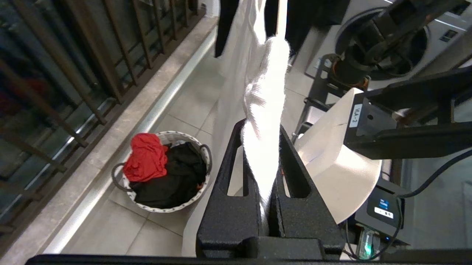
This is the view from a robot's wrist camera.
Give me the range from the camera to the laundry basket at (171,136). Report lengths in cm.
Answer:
110 centimetres
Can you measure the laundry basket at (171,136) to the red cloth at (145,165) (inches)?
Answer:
7 inches
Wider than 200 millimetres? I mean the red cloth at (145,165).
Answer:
no
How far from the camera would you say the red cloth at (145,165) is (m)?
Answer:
0.97 metres
